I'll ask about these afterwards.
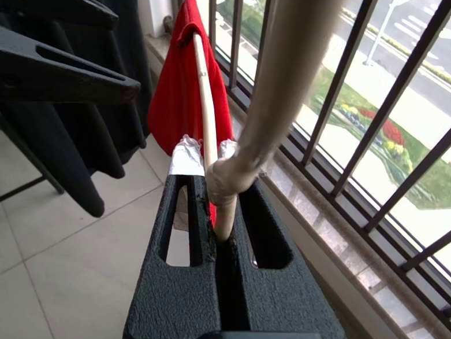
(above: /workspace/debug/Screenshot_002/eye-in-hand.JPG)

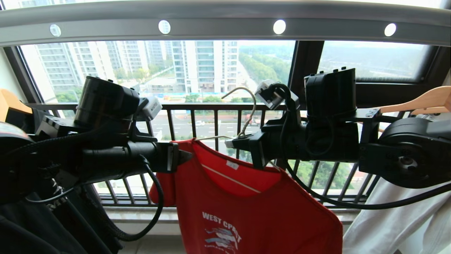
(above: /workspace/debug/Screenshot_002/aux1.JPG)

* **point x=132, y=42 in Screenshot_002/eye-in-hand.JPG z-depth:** 76 centimeters
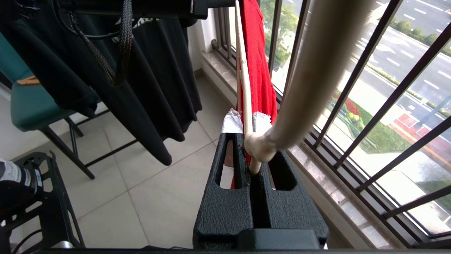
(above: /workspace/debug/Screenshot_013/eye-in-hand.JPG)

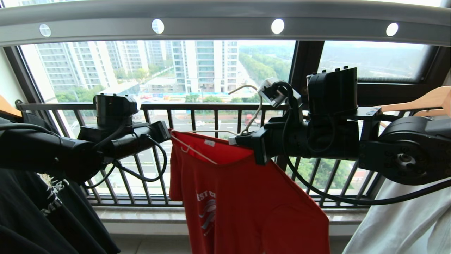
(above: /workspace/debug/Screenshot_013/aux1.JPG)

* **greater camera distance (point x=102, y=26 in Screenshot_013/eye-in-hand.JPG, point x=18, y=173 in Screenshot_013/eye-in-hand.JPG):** point x=102, y=26 in Screenshot_013/eye-in-hand.JPG
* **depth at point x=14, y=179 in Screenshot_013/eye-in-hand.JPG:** 41 centimeters
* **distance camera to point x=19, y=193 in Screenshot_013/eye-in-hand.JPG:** 43 centimeters
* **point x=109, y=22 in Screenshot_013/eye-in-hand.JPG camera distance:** 53 centimeters
